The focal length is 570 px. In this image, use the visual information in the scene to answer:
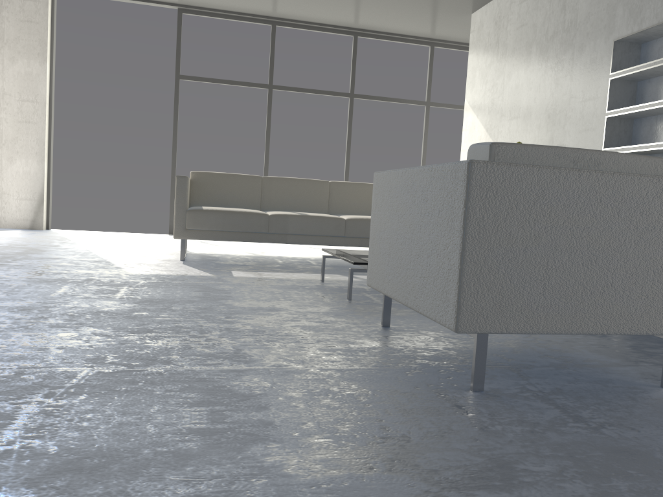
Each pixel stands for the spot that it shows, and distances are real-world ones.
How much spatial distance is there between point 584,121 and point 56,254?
3.81 metres

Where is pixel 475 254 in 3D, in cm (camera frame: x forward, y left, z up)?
(144, -36, -1)

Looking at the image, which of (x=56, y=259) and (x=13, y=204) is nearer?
(x=56, y=259)

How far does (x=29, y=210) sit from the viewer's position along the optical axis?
5936 mm

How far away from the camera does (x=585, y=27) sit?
4.14m

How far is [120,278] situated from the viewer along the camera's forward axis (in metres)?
3.03

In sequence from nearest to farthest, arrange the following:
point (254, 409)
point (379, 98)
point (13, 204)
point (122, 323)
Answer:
point (254, 409), point (122, 323), point (13, 204), point (379, 98)

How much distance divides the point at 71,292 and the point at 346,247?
153 inches

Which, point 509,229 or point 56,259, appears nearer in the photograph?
point 509,229

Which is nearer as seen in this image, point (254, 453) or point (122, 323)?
point (254, 453)

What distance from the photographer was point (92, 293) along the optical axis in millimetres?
2549

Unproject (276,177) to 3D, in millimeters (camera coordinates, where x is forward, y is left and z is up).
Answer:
(4705, 454, 581)

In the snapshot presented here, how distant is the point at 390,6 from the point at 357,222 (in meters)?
2.80

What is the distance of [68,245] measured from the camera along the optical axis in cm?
457

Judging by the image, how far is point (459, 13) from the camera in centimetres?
592

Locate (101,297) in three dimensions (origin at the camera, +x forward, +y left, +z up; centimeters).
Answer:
(247, 99, -21)

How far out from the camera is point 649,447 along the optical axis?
47.0 inches

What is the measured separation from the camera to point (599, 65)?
13.0ft

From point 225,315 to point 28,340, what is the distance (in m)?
0.73

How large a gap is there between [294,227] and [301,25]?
3.39 metres

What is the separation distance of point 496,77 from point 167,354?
15.2 feet

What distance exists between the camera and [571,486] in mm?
995

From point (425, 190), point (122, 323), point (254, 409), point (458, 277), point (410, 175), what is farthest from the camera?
point (122, 323)
